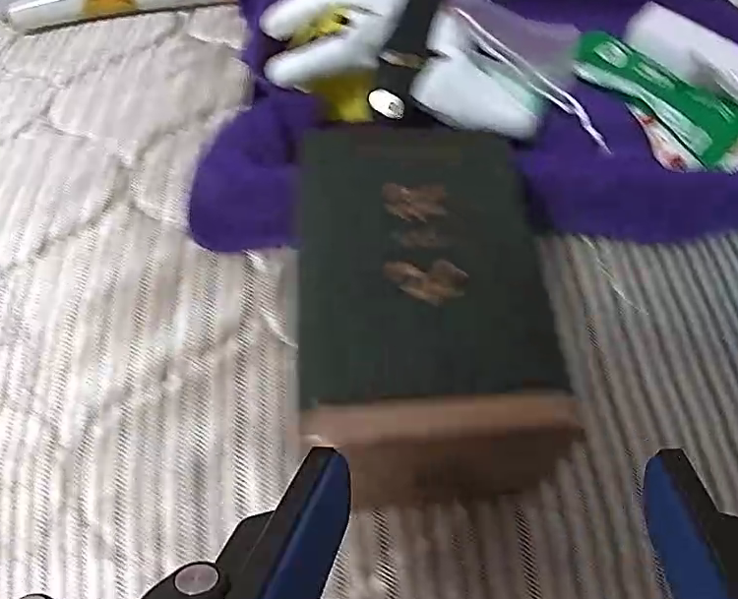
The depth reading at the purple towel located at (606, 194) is twenty-five centimetres.
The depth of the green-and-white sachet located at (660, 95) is thirty-one centimetres.
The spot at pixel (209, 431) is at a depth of twenty-two centimetres.
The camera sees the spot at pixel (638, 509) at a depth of twenty centimetres.
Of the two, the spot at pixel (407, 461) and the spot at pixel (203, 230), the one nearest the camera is the spot at pixel (407, 461).
